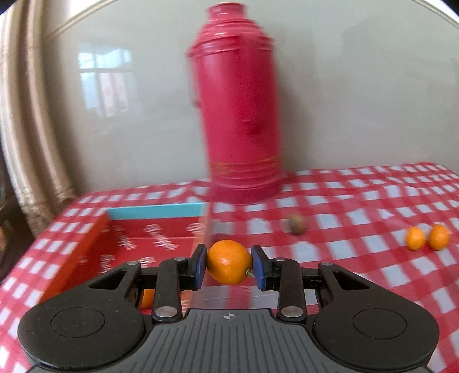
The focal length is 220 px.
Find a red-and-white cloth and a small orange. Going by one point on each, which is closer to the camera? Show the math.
Red-and-white cloth: pixel (359, 213), depth ≈ 30.9 cm
Small orange: pixel (228, 262), depth ≈ 12.8 cm
Comparison: 12.8 < 30.9
Closer to the camera: small orange
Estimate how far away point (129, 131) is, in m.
0.49
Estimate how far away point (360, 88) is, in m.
0.39
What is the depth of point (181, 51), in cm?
39.0
